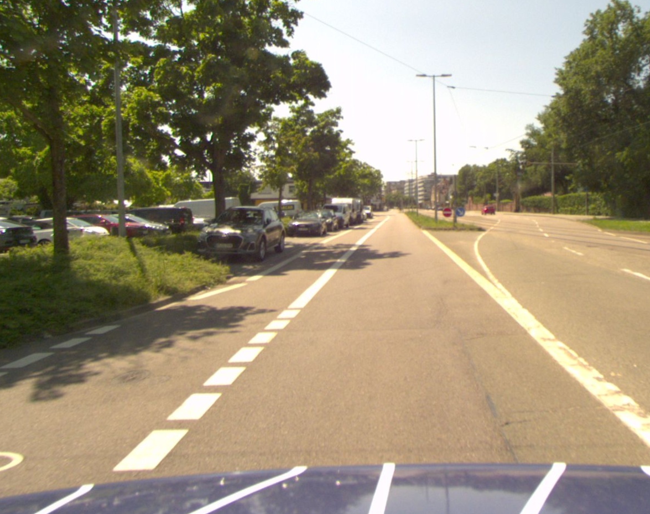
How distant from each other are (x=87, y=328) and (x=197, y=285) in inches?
127

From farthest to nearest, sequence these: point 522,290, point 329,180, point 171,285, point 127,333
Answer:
point 329,180 → point 171,285 → point 522,290 → point 127,333

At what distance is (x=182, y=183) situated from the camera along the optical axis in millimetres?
74678

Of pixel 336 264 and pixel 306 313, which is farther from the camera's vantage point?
pixel 336 264

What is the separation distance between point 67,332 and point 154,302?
6.13 ft

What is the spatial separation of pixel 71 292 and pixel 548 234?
20877mm

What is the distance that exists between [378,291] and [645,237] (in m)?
16.0

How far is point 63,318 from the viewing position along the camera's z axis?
7.95 meters

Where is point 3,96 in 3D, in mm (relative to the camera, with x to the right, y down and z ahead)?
(-5358, -2750, 9133)

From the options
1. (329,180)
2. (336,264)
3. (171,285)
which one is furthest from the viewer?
(329,180)

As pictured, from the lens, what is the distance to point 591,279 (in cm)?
999

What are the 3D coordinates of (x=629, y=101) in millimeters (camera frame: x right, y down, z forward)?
(25736, -12976, 38432)

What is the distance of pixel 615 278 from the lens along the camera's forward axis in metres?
9.96

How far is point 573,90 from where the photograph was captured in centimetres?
3917

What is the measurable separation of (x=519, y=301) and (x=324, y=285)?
14.7ft

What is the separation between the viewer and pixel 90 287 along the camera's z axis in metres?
9.44

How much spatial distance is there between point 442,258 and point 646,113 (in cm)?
3729

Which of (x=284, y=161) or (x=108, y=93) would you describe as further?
(x=284, y=161)

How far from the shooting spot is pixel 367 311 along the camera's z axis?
808 centimetres

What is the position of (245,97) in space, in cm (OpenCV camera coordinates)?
(-276, -581, 1834)

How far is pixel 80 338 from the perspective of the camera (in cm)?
767

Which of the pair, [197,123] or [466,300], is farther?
[197,123]

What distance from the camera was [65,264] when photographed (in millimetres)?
10708
